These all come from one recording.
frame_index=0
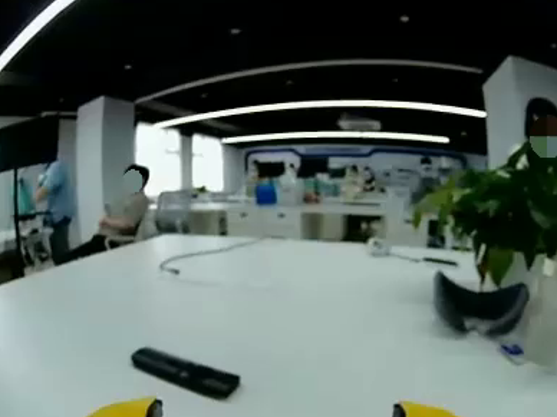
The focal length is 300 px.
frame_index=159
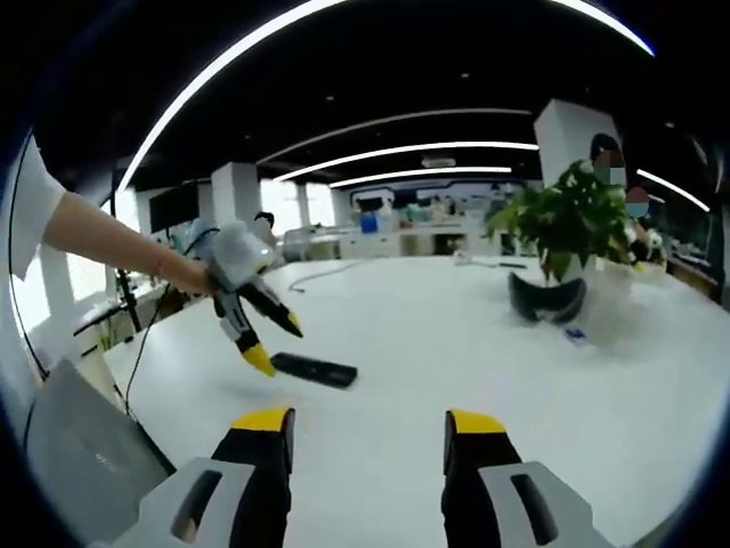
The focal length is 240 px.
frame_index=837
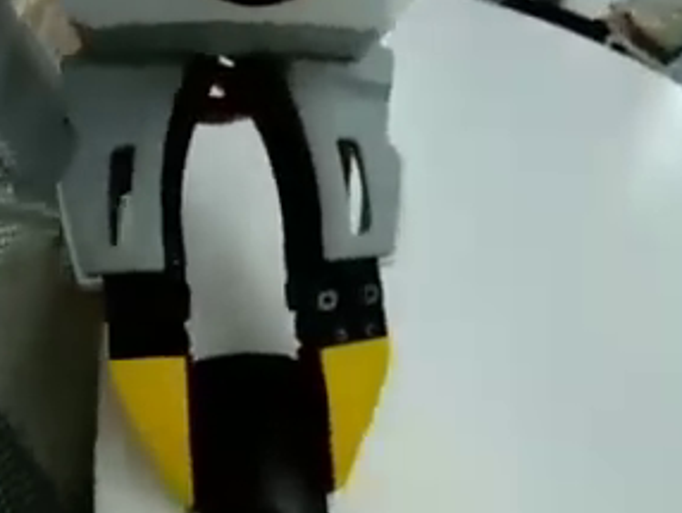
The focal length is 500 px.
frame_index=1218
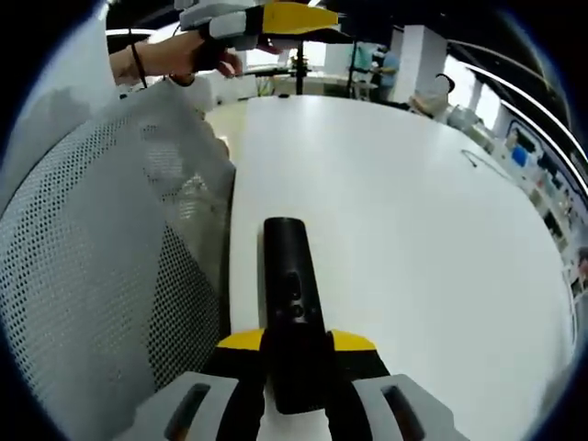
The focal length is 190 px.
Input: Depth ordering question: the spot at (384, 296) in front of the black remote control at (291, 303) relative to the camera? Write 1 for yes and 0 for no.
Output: 0
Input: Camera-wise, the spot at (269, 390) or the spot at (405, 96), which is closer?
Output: It's the spot at (269, 390).
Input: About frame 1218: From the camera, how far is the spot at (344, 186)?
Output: It's about 22.8 cm away.
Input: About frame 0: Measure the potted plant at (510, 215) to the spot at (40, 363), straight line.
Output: roughly 73.4 cm
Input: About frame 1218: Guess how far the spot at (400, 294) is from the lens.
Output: Maybe 14.2 cm.
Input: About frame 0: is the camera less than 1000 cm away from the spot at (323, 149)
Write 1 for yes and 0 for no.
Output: 1
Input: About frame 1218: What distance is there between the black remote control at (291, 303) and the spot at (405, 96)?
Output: They're about 401.8 cm apart.
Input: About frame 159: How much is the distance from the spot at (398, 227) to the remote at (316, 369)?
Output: About 342.0 cm apart.
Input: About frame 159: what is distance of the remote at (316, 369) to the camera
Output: Estimated at 33.2 cm.
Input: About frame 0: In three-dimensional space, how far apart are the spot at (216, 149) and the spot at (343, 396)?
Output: Around 527.6 cm, point to point.
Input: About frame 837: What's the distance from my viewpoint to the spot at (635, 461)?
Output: About 18.1 cm from the camera.
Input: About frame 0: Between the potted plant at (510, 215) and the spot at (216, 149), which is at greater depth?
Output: The spot at (216, 149) is the farther one.
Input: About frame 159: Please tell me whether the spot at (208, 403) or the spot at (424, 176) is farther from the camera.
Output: The spot at (424, 176) lies farther out.
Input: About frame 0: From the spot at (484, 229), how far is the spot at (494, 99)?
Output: Estimated: 338.9 cm.
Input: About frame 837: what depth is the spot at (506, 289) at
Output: The depth is 23.3 cm.
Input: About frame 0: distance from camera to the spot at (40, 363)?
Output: Approximately 28.5 cm.
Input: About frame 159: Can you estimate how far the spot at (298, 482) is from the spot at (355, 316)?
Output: 39.1 cm
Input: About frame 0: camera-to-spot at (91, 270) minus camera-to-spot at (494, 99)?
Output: About -192.5 cm.
